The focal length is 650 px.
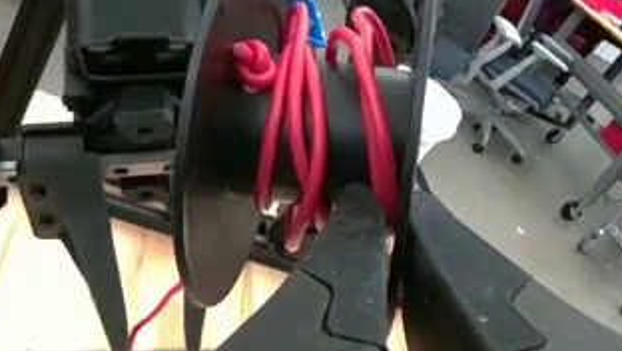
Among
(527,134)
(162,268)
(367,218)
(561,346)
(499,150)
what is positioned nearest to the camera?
(561,346)

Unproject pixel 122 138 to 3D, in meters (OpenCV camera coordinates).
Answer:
(-0.075, -0.015, 0.258)

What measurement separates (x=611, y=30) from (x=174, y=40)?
3883 mm

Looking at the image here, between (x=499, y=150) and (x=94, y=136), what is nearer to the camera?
(x=94, y=136)

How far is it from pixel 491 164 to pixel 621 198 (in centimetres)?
74.1

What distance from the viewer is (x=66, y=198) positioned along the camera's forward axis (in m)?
0.248

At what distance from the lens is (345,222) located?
89 millimetres

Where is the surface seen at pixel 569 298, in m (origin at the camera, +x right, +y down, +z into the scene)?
(1.175, 0.552, 2.953)

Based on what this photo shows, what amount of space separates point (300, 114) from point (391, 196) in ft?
0.088

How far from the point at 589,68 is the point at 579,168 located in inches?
42.51

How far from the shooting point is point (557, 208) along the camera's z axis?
12.193 feet

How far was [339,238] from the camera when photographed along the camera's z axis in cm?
8.4

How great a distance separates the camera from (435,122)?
2008 mm

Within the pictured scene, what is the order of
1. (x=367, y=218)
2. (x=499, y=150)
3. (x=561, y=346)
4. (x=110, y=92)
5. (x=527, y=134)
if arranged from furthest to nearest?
(x=527, y=134), (x=499, y=150), (x=110, y=92), (x=367, y=218), (x=561, y=346)

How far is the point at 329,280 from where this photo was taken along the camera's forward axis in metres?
0.073

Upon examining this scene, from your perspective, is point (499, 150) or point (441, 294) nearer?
point (441, 294)

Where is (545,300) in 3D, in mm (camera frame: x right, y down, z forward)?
(24, 13, 68)

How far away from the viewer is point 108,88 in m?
0.250

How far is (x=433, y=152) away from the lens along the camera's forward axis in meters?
3.465

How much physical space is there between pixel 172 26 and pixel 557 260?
3253mm

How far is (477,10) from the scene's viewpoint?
308.3 centimetres

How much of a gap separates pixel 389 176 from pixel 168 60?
0.504 ft

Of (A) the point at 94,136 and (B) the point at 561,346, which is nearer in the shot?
(B) the point at 561,346
